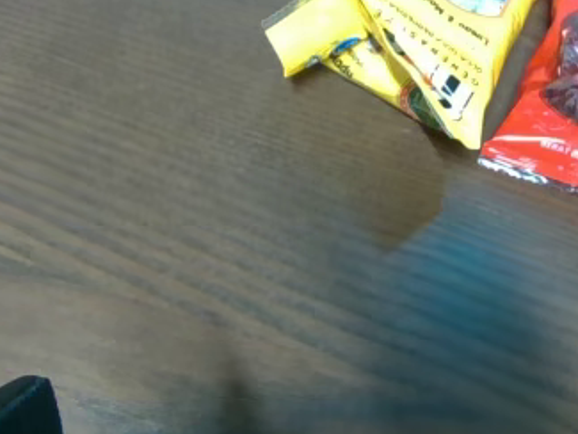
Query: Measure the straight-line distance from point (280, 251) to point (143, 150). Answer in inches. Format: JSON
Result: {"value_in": 2.7}
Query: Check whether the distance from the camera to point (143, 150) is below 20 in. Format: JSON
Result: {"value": true}
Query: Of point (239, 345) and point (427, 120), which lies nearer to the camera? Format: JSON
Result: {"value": "point (239, 345)"}
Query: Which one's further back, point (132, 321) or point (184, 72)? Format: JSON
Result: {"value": "point (184, 72)"}
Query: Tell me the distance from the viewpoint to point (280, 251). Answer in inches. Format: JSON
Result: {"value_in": 8.3}
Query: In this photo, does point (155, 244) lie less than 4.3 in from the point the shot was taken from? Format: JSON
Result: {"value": false}
